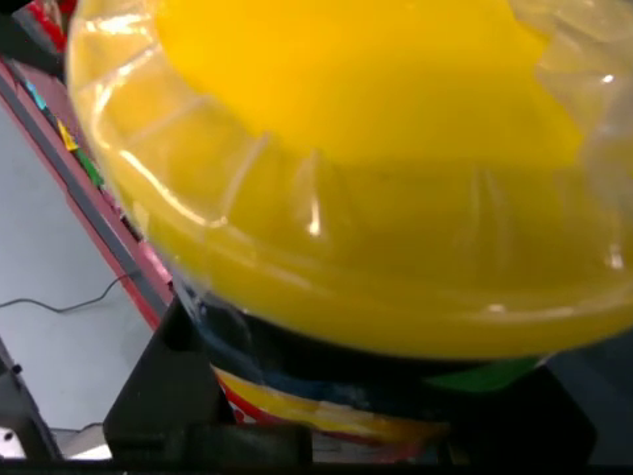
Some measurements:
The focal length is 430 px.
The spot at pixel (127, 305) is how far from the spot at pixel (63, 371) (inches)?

9.3 inches.

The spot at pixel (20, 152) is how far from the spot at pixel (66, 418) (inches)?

38.6 inches.

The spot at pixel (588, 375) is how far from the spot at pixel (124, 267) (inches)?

46.0 inches.

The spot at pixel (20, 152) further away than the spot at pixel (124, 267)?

Yep.

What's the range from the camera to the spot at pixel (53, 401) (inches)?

43.7 inches.

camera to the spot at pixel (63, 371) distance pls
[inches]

45.1 inches.

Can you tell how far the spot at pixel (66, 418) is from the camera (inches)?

42.9 inches.

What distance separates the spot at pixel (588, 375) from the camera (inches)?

11.5 inches.

